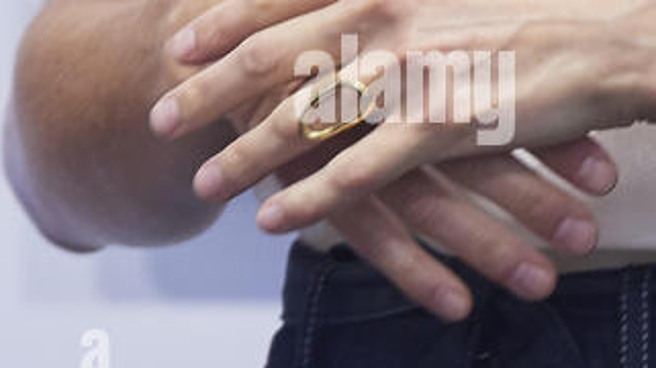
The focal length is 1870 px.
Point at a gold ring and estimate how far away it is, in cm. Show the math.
Pixel: (342, 123)
Endpoints: (301, 133), (366, 88)
Size in pixels = √((366 - 301)² + (133 - 88)²) = 79 px
Physical size ≈ 2.7 cm
Depth = focal length · physical size / size in pixels = 1870 · 2.7 / 79 = 63.9 cm
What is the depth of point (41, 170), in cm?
79.5
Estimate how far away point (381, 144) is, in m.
0.622
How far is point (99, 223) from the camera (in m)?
0.811
